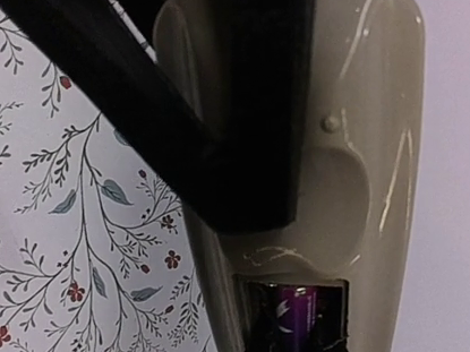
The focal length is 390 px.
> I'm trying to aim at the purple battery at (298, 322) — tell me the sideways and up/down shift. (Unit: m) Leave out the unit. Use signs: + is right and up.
+0.001, +0.015
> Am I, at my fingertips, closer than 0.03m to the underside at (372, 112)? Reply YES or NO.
NO
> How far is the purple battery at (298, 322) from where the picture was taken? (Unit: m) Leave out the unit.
0.079
